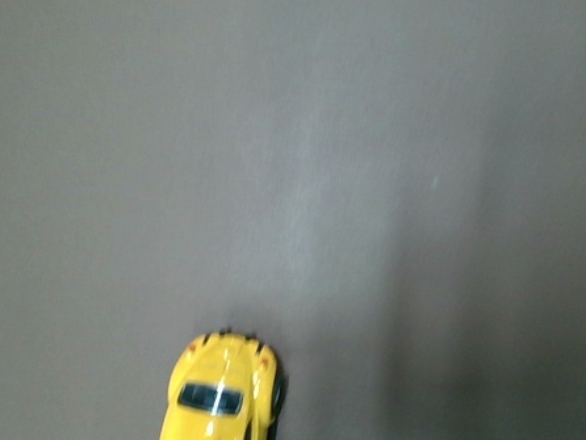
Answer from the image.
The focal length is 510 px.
distance from camera to the surface at x=356, y=247?
[A] 22.5 centimeters [B] 42.2 centimeters
[A]
Distance of the surface at x=276, y=63 from the lens?
[A] 11.5 centimeters [B] 23.4 centimeters
[B]
Give the 3D distance separating the surface at x=142, y=28 and the surface at x=277, y=47.
[A] 4.4 centimeters [B] 6.4 centimeters
[B]
Looking at this photo, what's the depth of the surface at x=142, y=28?
[A] 11.9 centimeters [B] 24.6 centimeters
[B]
Need depth of the surface at x=157, y=424 from the camera.
[A] 23.9 centimeters [B] 8.5 centimeters [C] 14.2 centimeters
[A]
Tell me how far it is between the surface at x=276, y=63 and the surface at x=157, y=424.
[A] 10.2 centimeters [B] 17.6 centimeters [C] 5.9 centimeters
[B]
Say the depth of the surface at x=277, y=47.
[A] 23.4 centimeters [B] 13.7 centimeters
[A]
